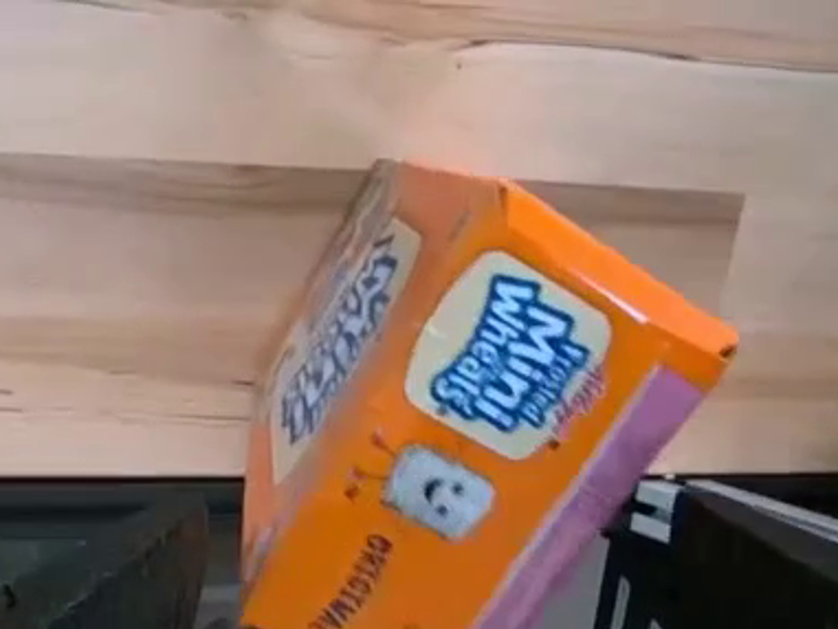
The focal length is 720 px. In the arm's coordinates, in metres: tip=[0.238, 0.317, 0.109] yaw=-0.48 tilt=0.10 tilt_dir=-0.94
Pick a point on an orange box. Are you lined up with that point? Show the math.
Orange box: pixel (491, 370)
Where the gripper would land: (451, 517)
Gap right in the image: about 0.003 m
Gap up in the image: about 0.026 m
Image right, in the arm's axes = (cos(yaw), sin(yaw)) = (cos(-0.48), sin(-0.48)) = (0.887, -0.462)
Image up, in the arm's axes = (-sin(yaw), cos(yaw)) = (0.462, 0.887)
Move = gap right * image right + gap up * image up = 0.003 * (0.887, -0.462) + 0.026 * (0.462, 0.887) = (0.015, 0.022) m
Target = tip + move = (0.238, 0.317) + (0.015, 0.022) = (0.253, 0.339) m
Length of the move = sqrt(0.015^2 + 0.022^2) = 0.027 m
Lined up (within 0.02 m)? 0.027 >= 0.02, so no
